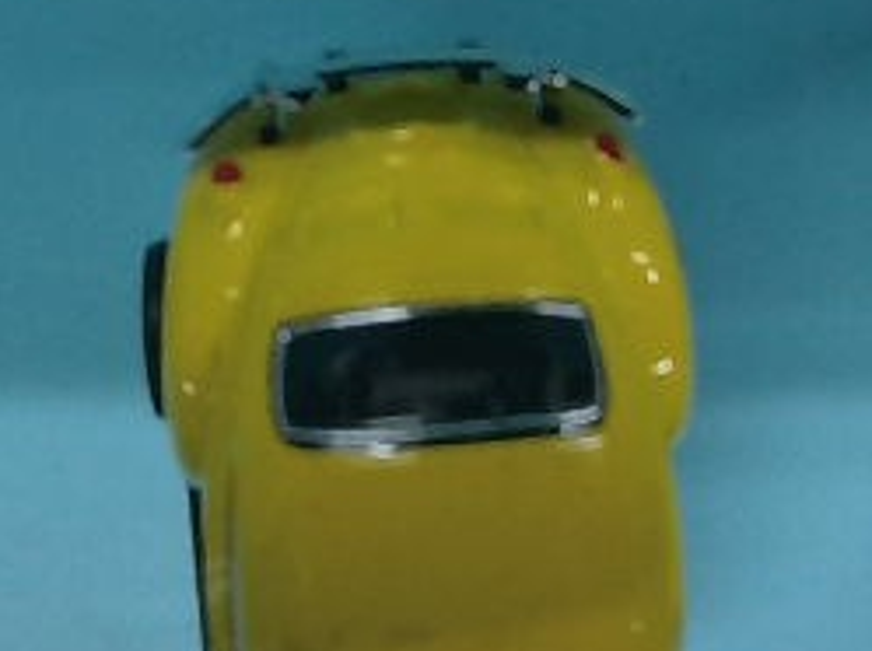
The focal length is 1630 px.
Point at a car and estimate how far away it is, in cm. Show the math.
Pixel: (418, 341)
Opposite edges: (199, 567), (682, 557)
Apparent size = √((682 − 199)² + (567 − 557)²) = 483 px
Physical size ≈ 4.1 cm
Distance = focal length × physical size / apparent size = 1630 × 4.1 / 483 = 13.8 cm
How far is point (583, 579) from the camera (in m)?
0.135
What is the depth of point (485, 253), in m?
0.137
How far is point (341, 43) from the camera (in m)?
0.196
